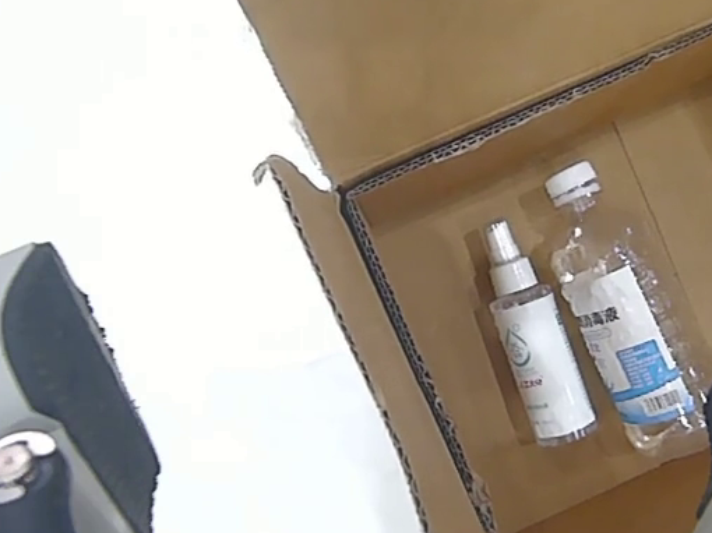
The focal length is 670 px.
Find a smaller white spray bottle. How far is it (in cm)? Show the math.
Position in the image: (539, 348)
Opposite edges: (494, 222), (569, 438)
Size in the image = sqrt((569 - 494)^2 + (438 - 222)^2) = 229 px
Physical size: about 13.8 cm
Depth = focal length * physical size / size in the image = 670 * 13.8 / 229 = 40.4 cm
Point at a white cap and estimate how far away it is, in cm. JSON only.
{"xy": [571, 182], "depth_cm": 39.8}
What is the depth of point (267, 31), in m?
0.217
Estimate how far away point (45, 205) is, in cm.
43.2
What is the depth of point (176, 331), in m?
0.435
